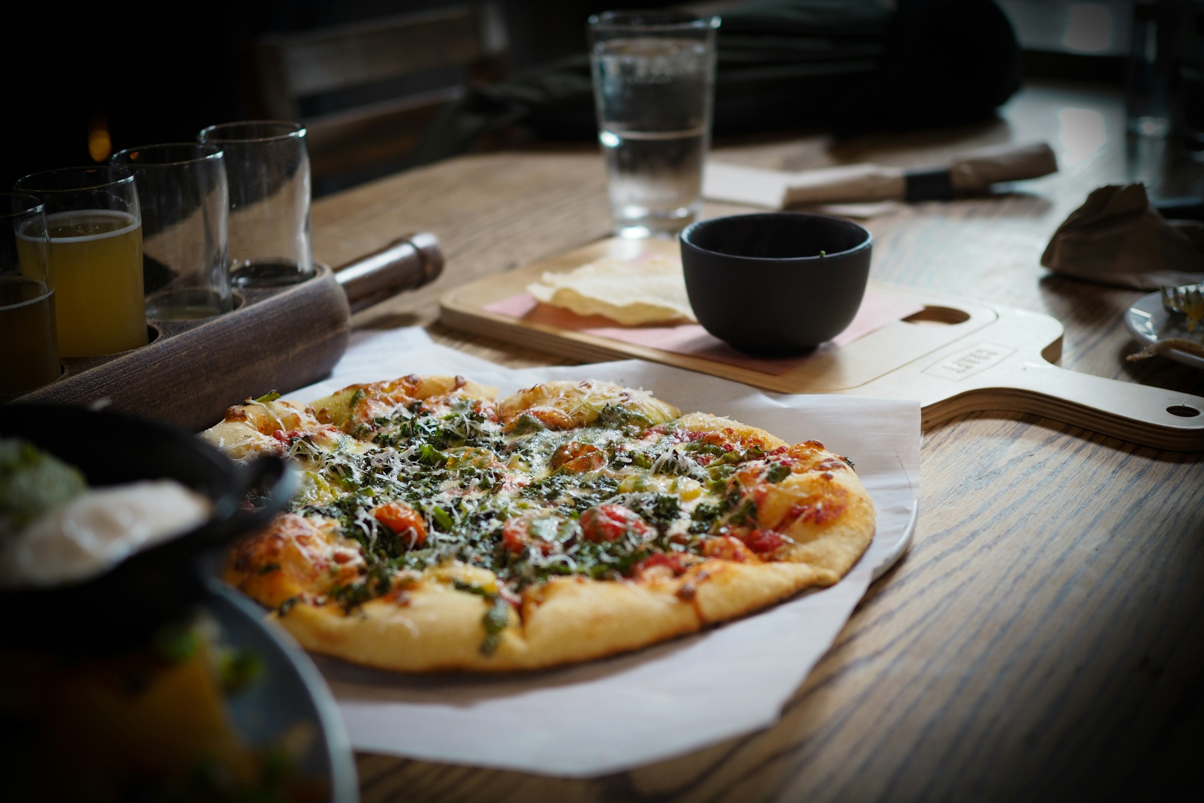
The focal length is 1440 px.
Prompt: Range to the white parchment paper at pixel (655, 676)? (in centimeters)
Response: 55.9cm

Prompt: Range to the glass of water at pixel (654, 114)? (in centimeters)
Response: 95.4cm

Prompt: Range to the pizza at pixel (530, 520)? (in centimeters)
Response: 62.6cm

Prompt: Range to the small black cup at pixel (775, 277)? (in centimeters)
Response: 74.3cm

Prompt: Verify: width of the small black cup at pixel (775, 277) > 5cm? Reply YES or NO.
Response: YES

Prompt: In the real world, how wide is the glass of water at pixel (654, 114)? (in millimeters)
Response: 74mm

